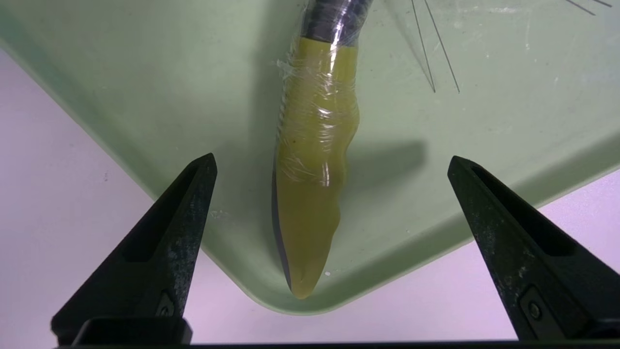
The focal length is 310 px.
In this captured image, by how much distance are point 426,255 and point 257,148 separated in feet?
0.316

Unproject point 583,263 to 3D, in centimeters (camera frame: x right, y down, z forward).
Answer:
(6.3, 2.0, 7.1)

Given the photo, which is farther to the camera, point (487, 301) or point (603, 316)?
point (487, 301)

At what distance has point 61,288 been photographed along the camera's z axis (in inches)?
6.76

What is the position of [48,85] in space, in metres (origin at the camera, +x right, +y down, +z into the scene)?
(-0.102, -0.036, 0.121)

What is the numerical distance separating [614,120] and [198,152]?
0.601ft

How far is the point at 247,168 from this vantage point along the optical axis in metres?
0.143

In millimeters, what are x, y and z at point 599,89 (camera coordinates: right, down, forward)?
(122, -36, 130)

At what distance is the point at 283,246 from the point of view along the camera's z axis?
0.130 m

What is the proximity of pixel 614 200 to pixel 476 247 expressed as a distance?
68 mm

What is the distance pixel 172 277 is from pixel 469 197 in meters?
0.097

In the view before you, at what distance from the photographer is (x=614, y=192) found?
15.0 cm

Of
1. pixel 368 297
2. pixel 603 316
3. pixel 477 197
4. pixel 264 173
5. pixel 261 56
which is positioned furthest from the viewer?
pixel 368 297

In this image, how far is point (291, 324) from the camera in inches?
7.27

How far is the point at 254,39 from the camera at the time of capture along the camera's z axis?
121 millimetres

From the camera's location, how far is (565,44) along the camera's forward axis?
4.82 inches

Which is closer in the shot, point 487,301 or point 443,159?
point 443,159

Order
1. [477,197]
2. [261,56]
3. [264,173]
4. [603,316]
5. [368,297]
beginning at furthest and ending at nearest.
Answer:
[368,297] > [264,173] > [261,56] > [477,197] > [603,316]

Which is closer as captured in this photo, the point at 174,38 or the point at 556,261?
the point at 556,261

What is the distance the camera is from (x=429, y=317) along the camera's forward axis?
0.183m

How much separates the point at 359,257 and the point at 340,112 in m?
0.088

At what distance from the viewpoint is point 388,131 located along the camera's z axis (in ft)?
0.447

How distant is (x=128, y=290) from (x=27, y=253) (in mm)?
147
